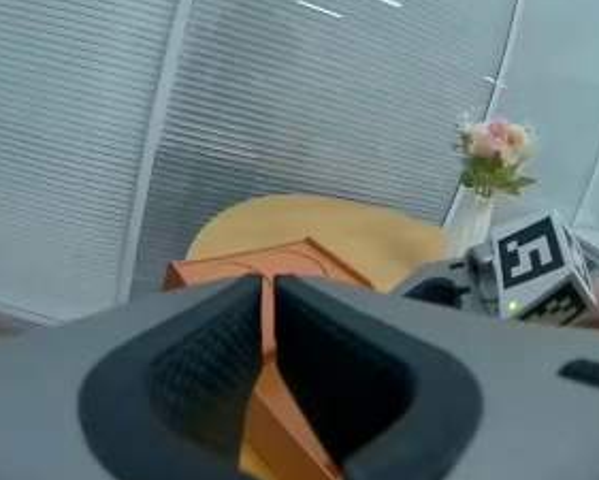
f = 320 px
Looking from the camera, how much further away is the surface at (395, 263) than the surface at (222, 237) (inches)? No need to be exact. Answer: 6 inches.
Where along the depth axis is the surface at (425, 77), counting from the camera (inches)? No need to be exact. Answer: 36 inches.
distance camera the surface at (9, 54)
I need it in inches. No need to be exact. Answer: 21 inches.
